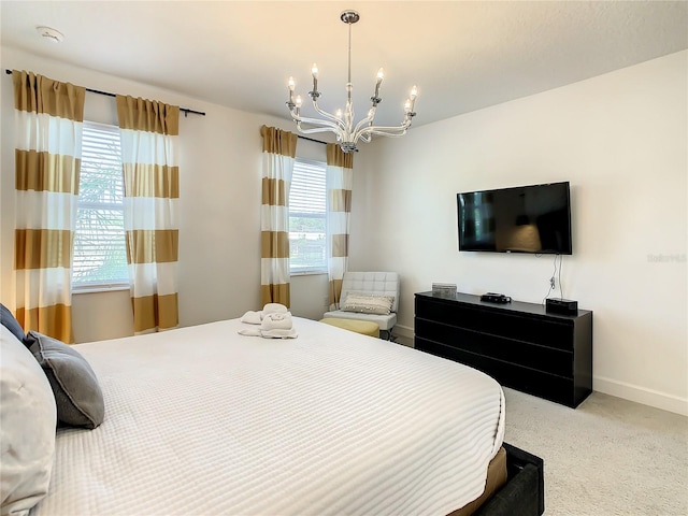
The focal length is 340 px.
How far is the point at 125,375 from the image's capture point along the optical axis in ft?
5.08

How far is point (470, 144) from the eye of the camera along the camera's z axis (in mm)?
3730

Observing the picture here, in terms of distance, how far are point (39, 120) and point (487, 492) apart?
3657mm

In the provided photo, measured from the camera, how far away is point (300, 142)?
413 cm

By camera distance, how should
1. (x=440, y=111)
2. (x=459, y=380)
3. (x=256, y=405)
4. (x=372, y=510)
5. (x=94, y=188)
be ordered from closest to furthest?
1. (x=372, y=510)
2. (x=256, y=405)
3. (x=459, y=380)
4. (x=94, y=188)
5. (x=440, y=111)

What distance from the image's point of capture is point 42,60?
2615mm

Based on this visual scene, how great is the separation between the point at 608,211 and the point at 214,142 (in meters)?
3.70

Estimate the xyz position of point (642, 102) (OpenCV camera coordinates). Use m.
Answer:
(2.34, -1.22, 2.66)

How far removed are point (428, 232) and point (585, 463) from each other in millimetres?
2688

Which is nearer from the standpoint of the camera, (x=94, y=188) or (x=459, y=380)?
(x=459, y=380)

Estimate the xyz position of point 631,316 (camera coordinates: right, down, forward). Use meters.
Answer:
(2.33, 0.47, 2.74)

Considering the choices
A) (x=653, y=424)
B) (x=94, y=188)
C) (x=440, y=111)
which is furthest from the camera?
(x=440, y=111)

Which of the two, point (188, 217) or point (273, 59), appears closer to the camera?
point (273, 59)

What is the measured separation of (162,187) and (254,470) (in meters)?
2.86

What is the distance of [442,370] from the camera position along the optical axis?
1612mm

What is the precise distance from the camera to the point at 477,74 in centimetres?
285

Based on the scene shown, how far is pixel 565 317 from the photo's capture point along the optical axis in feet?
8.73

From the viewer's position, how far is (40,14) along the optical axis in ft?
6.93

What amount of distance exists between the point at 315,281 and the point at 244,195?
1375 mm

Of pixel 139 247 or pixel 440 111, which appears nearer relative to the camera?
pixel 139 247

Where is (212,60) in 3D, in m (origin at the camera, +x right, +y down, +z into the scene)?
(-1.03, -1.54, 2.65)

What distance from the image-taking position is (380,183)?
4.69m

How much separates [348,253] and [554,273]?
2.42m
